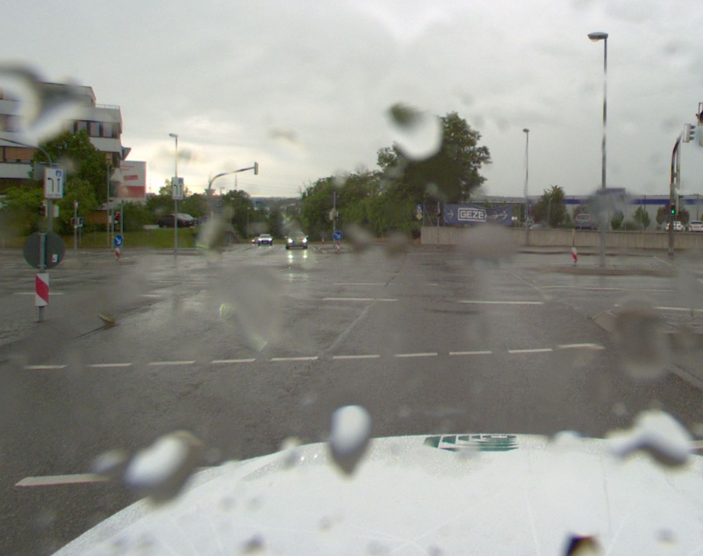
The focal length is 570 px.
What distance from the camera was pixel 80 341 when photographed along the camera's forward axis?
993 cm

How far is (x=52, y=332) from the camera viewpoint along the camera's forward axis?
32.1 ft

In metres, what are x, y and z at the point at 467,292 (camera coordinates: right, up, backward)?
(2.63, -0.33, -12.38)

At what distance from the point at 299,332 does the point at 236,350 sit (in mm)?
1234

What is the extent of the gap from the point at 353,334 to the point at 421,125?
44663 millimetres

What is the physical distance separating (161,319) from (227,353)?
337cm

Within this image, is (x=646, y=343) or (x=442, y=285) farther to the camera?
(x=442, y=285)

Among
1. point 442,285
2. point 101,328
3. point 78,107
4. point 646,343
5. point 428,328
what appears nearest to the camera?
point 646,343

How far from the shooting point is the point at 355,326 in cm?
897

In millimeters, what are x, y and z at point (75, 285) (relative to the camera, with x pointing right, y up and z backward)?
(-4153, -53, -9980)

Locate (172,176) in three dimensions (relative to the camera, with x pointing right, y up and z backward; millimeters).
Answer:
(-11514, 6832, -40784)

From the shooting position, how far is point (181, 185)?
41546 mm

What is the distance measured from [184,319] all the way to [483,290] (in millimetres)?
6513

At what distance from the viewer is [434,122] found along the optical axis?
47.4 meters

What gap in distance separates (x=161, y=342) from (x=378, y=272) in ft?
38.1

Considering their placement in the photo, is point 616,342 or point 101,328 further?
point 101,328

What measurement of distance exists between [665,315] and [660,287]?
19.6 feet

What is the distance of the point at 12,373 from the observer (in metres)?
9.66

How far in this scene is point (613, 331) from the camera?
736 centimetres

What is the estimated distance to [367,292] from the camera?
44.9 feet

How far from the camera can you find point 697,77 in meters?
5.51

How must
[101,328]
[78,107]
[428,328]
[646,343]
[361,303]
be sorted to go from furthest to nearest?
[78,107] > [361,303] > [101,328] > [428,328] > [646,343]

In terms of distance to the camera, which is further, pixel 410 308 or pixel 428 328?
pixel 410 308
